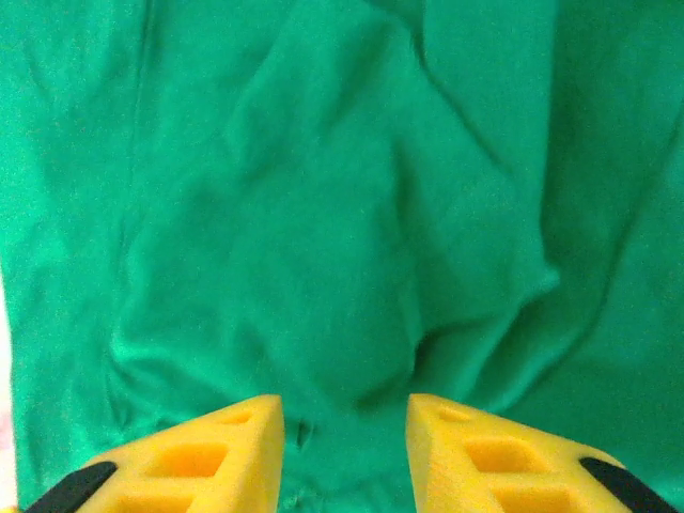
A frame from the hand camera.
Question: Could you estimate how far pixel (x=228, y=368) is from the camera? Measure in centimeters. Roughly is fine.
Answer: 15 cm from the camera.

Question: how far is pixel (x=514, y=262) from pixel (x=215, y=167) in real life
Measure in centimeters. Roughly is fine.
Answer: Roughly 9 cm in a straight line.

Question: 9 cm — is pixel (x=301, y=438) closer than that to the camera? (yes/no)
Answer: no

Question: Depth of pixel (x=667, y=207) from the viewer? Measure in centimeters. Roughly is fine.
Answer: It's about 8 cm away.

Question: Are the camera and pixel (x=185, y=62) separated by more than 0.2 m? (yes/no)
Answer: no

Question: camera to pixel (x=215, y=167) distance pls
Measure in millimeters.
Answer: Roughly 131 mm.

